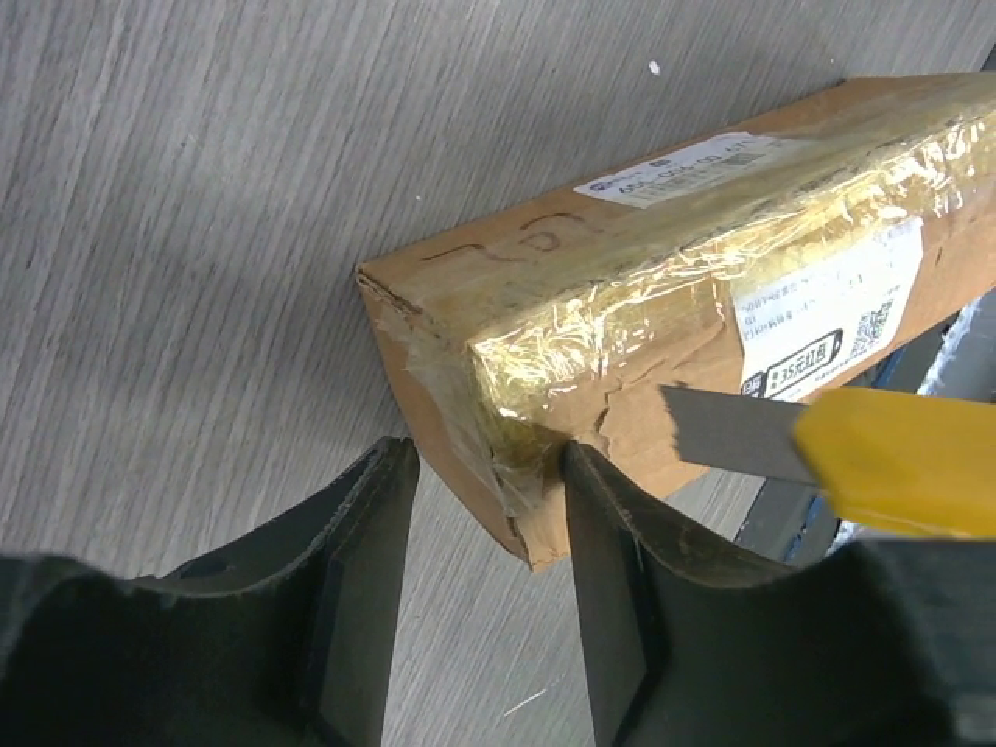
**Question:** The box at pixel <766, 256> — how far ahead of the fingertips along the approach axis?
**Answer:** 3.8 cm along the approach axis.

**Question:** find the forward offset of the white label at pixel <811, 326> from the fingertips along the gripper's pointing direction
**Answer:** Roughly 3.7 cm ahead of the tips.

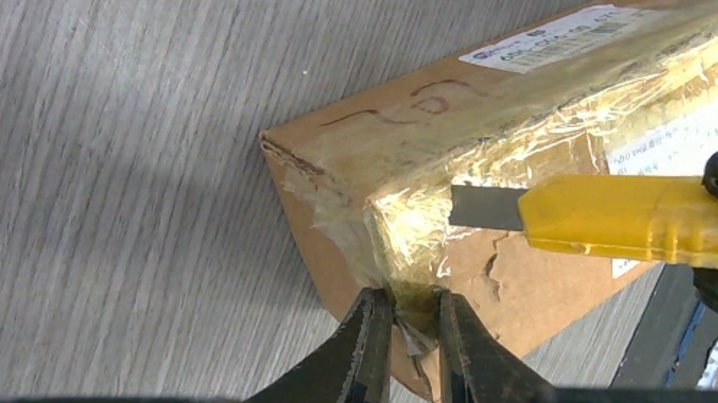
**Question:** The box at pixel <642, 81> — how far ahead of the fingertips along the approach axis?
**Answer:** 4.8 cm along the approach axis.

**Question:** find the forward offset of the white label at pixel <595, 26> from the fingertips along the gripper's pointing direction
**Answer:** Roughly 9.8 cm ahead of the tips.

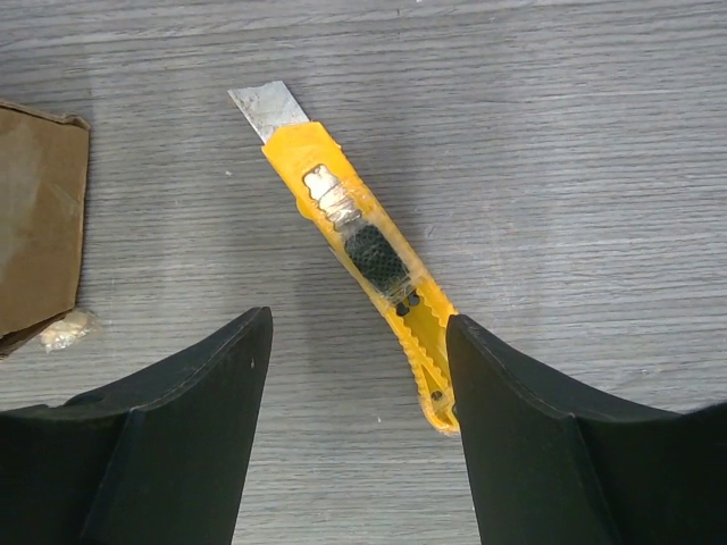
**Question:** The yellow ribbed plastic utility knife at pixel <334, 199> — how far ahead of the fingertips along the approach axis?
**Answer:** 3.4 cm along the approach axis.

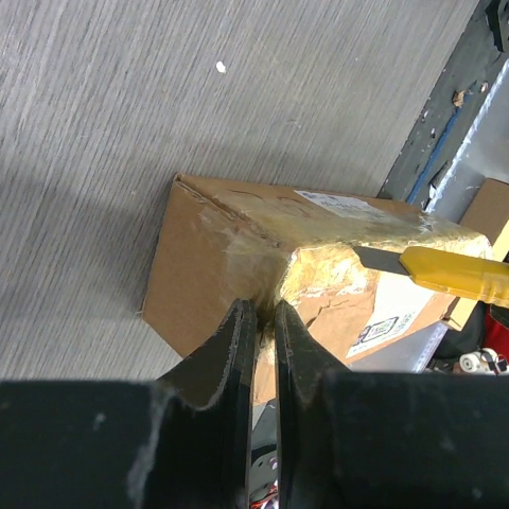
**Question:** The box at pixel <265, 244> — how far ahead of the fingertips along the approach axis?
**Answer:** 1.1 cm along the approach axis.

